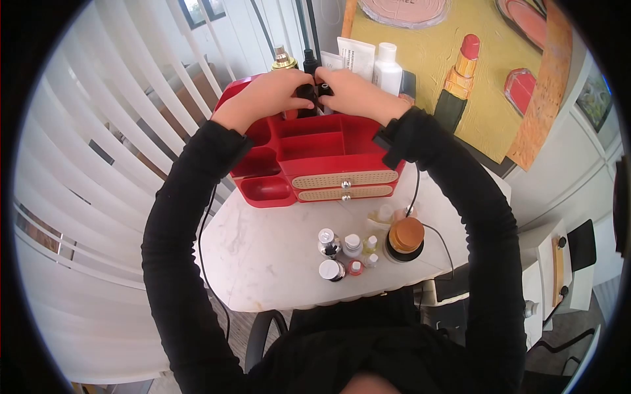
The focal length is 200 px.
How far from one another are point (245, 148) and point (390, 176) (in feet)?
0.837

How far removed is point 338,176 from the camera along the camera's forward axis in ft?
1.181

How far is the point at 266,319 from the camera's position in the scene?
474mm

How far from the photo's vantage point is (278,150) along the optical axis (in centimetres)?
32.7

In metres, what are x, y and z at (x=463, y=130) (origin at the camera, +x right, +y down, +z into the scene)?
(0.562, -0.305, 0.615)

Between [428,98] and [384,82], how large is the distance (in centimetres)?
53.2

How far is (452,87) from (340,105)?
644 mm

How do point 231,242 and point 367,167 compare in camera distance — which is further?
point 231,242

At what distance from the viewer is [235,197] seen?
1.662 feet

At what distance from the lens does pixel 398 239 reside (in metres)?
0.324

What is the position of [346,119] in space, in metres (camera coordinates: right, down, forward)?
(0.042, -0.156, 0.335)

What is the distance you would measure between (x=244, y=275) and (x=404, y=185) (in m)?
0.428

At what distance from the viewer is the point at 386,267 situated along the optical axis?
39.1cm

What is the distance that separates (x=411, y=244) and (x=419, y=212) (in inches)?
6.09

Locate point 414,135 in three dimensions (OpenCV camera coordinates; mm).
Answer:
(107, -83, 208)

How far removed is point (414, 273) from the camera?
397 mm

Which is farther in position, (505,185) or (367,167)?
(505,185)

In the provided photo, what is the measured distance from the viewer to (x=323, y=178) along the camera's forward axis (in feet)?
1.199

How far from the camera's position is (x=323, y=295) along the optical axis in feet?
1.306

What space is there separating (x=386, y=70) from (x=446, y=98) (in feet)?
1.768
